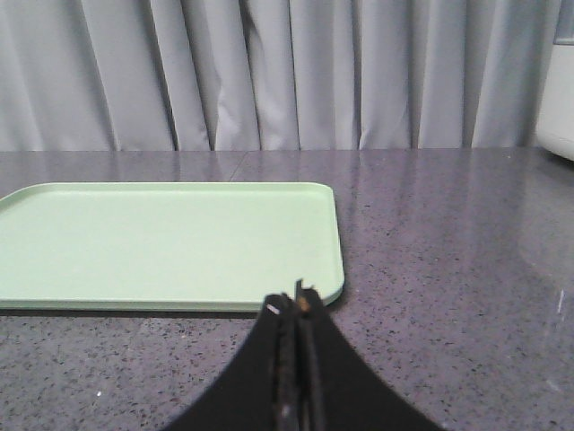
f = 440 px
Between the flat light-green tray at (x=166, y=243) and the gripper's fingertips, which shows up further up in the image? The flat light-green tray at (x=166, y=243).
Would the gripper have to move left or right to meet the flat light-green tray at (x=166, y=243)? Left.
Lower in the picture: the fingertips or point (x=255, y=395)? Point (x=255, y=395).
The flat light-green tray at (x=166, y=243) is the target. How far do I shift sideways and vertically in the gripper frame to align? Left: 4.5 in / down: 4.1 in.
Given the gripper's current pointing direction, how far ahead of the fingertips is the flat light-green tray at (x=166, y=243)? Approx. 10.6 in.
